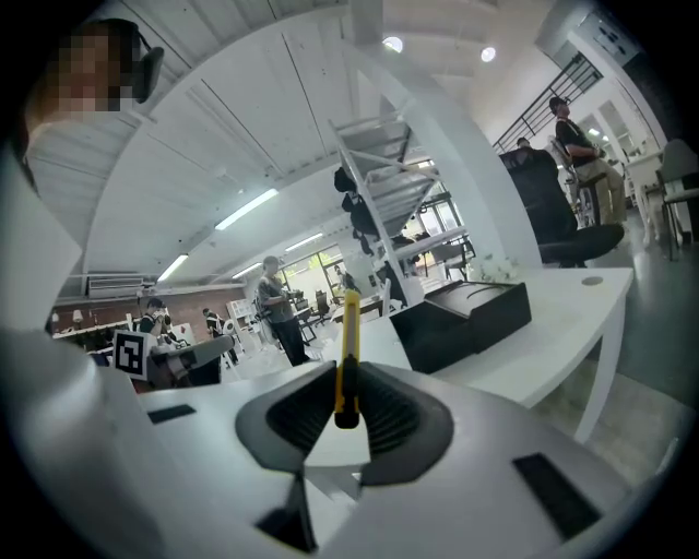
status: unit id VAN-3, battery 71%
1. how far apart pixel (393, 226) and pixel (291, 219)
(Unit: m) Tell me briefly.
About 2.66 m apart.
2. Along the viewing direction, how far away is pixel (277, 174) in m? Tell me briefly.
I'd estimate 2.16 m.
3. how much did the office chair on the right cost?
i can't tell what the chair cost from a photo.
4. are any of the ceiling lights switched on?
yes, several are lit
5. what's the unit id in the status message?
the unit id is VAN-3.
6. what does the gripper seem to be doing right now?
holding a yellow and black utility knife
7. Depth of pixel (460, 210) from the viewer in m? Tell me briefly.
It's 0.75 m away.
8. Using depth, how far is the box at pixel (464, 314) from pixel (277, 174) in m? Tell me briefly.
Best guess: 2.90 m.
